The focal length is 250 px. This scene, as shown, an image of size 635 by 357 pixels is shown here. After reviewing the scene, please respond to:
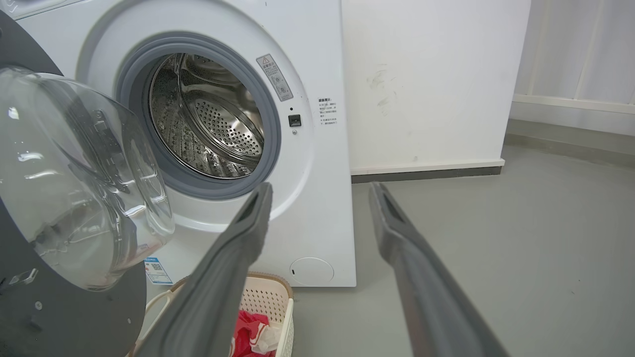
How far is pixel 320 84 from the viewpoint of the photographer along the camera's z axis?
41.0 cm

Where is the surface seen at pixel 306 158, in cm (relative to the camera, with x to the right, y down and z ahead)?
(-1.6, -3.6, 49.6)

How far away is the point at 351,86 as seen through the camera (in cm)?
94.8

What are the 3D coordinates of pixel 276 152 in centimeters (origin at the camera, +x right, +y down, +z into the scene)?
(-7.9, -4.9, 50.3)

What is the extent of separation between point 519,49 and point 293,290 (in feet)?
3.69

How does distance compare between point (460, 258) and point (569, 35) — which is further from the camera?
point (569, 35)

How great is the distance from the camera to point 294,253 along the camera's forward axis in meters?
0.61

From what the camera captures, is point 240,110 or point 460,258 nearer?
point 460,258

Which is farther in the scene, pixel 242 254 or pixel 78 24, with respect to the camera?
pixel 78 24

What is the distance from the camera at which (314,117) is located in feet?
1.43

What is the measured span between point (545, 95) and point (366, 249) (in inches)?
54.74

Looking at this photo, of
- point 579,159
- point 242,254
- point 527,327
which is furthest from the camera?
point 579,159

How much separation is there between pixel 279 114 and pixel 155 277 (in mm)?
633

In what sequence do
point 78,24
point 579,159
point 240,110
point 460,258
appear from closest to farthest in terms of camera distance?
1. point 78,24
2. point 460,258
3. point 240,110
4. point 579,159

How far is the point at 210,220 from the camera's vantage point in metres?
0.60

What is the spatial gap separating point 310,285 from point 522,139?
1393 mm

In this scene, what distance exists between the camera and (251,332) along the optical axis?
1.610 ft

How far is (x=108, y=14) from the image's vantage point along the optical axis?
1.308 feet

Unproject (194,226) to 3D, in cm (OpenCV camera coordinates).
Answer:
(-29.4, 12.1, 60.0)

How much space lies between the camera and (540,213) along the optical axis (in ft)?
2.75

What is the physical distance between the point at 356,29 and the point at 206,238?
83.9 centimetres

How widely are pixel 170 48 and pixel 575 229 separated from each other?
3.952 feet

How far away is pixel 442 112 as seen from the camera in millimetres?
983
